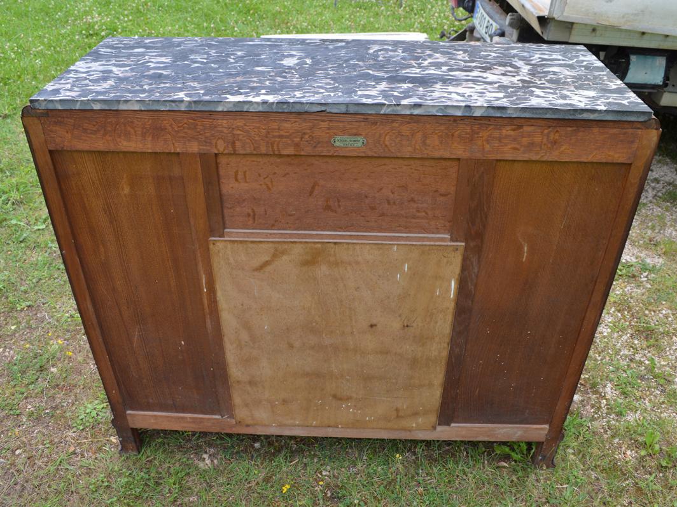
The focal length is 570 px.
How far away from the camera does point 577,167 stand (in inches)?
67.6

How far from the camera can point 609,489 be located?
2386 millimetres

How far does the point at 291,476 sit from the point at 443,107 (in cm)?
165

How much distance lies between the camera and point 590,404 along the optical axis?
276cm

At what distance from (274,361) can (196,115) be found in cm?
97

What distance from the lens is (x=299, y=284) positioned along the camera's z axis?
6.41 feet

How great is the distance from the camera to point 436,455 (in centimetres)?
250

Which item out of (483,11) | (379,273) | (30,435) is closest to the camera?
(379,273)

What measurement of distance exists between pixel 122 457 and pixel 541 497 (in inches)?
69.5

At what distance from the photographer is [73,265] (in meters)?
1.93

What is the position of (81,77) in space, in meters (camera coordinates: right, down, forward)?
(-0.82, -0.56, 1.82)

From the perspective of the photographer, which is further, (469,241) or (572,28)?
(572,28)

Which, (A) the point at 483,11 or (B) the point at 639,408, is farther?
(A) the point at 483,11

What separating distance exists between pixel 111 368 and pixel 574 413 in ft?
6.76

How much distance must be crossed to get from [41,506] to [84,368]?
0.77 meters

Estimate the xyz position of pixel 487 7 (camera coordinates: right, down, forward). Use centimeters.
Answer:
(135, -225, 526)

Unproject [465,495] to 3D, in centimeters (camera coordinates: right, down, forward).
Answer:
(52, 99, 236)

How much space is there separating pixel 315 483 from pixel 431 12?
7.40 meters

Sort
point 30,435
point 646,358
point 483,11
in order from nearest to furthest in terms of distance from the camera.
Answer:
point 30,435
point 646,358
point 483,11

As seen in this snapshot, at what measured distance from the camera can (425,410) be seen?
2.27 meters

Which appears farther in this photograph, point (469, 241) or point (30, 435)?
point (30, 435)

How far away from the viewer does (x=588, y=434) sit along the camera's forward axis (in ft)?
8.56

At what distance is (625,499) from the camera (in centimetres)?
235
